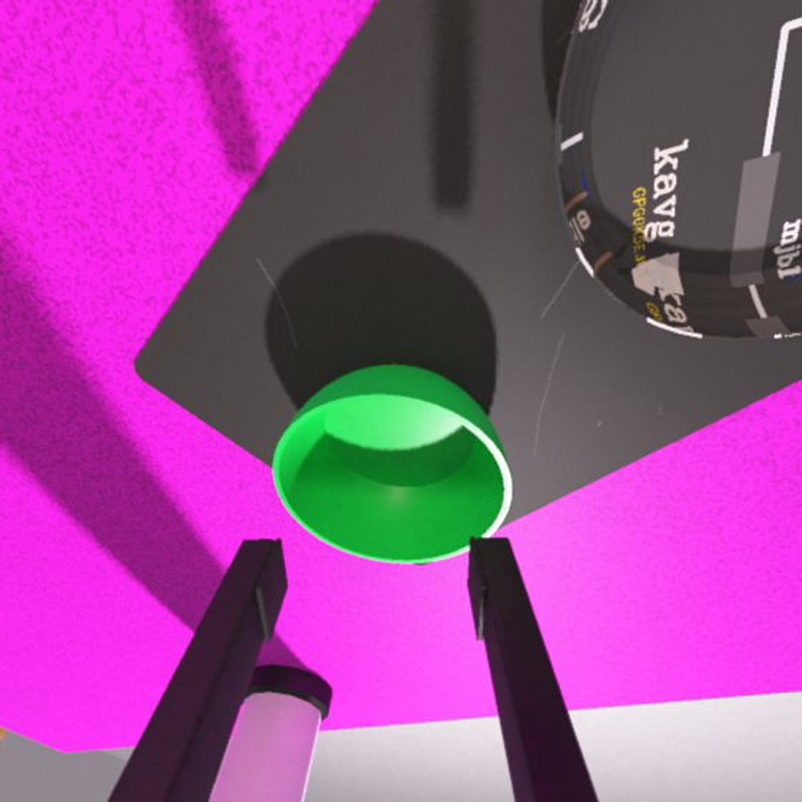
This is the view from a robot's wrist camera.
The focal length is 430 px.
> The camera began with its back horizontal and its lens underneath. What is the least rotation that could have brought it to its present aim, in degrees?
Approximately 36°
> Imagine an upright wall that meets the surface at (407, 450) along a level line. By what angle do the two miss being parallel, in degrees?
Approximately 90°
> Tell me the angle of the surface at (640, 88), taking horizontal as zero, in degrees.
Approximately 0°
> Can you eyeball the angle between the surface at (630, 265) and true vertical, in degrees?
Approximately 44°
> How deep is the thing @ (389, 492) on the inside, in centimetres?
Approximately 4 centimetres
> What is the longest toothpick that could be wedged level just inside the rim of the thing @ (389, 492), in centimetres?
Approximately 10 centimetres
